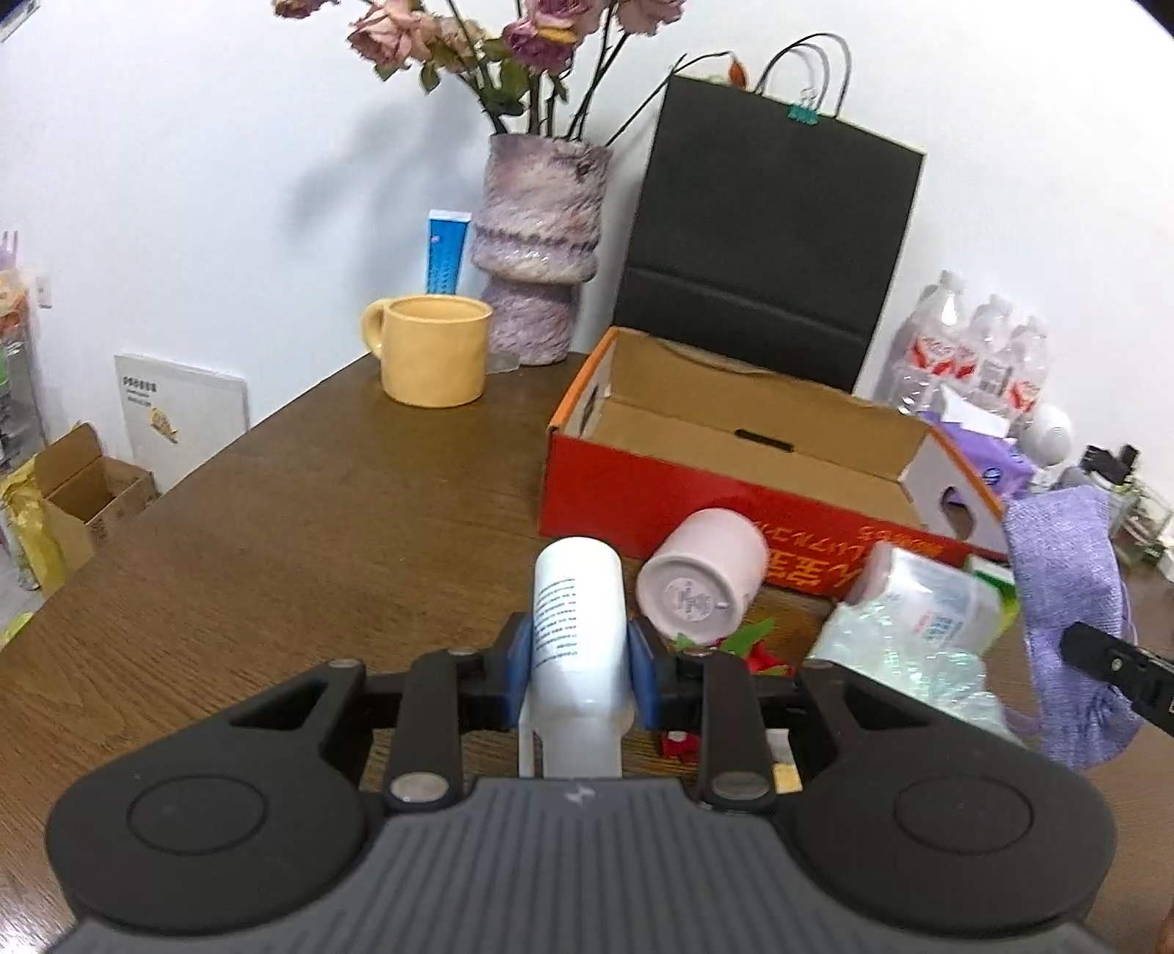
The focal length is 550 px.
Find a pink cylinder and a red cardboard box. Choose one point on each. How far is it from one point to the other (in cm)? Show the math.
Pink cylinder: at (698, 584), depth: about 25.3 cm
Red cardboard box: at (662, 432), depth: about 48.1 cm
Gap in the image plane: about 9.8 cm
Depth gap = 48.1 - 25.3 = 22.8 cm
Straight-line distance = sqrt(gap in the image plane^2 + depth gap^2) = sqrt(9.8^2 + 22.8^2) = 24.8 cm
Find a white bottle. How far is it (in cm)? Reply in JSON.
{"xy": [935, 326], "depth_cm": 51.1}
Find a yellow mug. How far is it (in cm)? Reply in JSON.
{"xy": [430, 343], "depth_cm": 41.9}
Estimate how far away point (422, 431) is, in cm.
41.5
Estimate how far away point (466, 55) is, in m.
0.40
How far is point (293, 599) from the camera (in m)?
0.25
